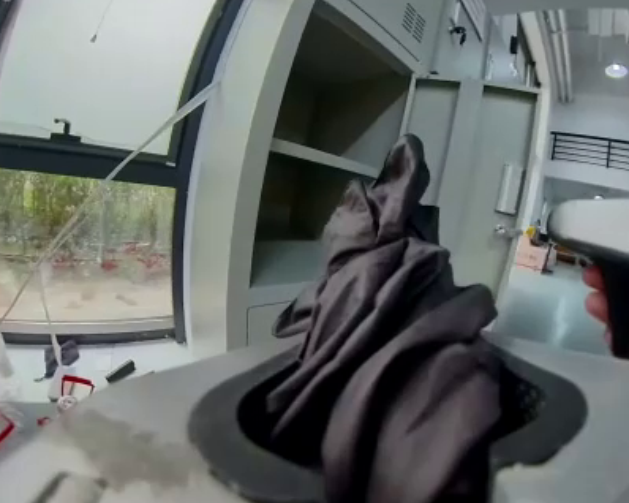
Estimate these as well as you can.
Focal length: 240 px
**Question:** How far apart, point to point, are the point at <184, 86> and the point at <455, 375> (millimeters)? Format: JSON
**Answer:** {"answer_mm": 1037}

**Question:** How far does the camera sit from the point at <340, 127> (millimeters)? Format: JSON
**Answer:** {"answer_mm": 570}

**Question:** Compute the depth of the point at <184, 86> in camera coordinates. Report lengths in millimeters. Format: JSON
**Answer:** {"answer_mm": 718}

